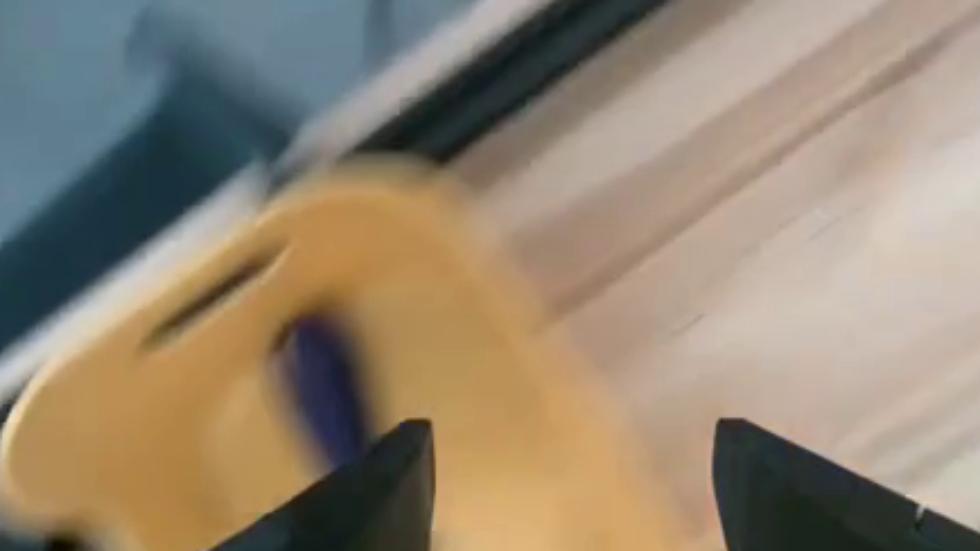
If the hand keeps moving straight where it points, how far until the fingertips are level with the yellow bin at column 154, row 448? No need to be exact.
11 cm

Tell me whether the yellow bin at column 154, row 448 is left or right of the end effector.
left

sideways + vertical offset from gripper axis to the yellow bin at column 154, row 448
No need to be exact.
left by 13 cm, then down by 6 cm

